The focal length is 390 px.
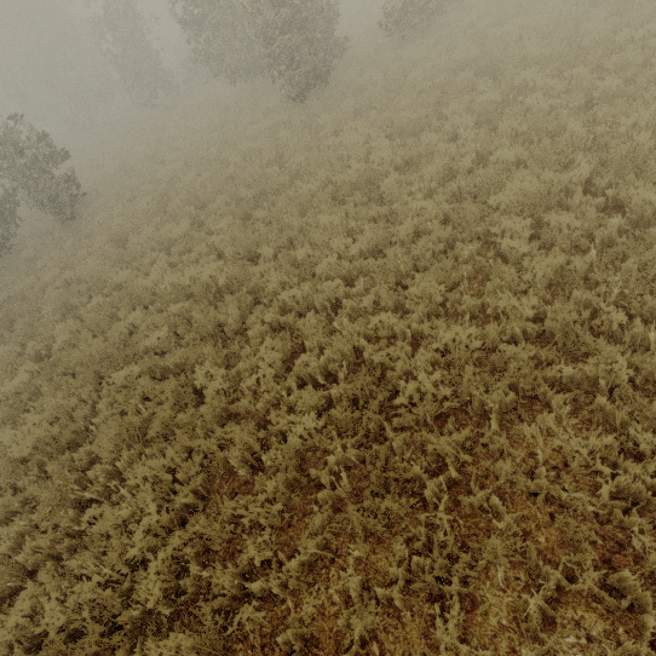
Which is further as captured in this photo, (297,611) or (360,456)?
(360,456)

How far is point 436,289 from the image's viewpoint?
5813mm

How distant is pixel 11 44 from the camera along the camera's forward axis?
106 ft

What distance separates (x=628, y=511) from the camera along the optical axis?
362cm

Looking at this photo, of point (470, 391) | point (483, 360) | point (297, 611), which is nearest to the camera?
point (297, 611)

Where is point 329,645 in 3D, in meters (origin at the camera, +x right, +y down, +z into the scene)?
(0.01, 3.05, 3.66)

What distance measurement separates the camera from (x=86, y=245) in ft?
44.7

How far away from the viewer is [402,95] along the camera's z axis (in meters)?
12.2

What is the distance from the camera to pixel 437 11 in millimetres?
17459

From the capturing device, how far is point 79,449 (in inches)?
246

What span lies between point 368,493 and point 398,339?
2486mm

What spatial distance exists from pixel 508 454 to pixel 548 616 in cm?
147

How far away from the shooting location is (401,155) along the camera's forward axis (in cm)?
948

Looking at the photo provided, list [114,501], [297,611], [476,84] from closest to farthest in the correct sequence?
[297,611] < [114,501] < [476,84]

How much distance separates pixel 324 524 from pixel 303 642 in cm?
108

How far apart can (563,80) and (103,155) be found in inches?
976

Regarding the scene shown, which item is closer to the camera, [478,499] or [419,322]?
[478,499]

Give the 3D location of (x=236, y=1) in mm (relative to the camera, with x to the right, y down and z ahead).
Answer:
(-4067, -14406, 17286)

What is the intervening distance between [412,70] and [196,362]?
13.2 m

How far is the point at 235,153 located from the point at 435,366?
1150 cm

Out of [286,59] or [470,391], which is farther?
[286,59]

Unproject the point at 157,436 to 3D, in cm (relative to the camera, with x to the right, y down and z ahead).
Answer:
(-284, 181, 636)

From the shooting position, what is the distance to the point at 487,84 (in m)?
10.7
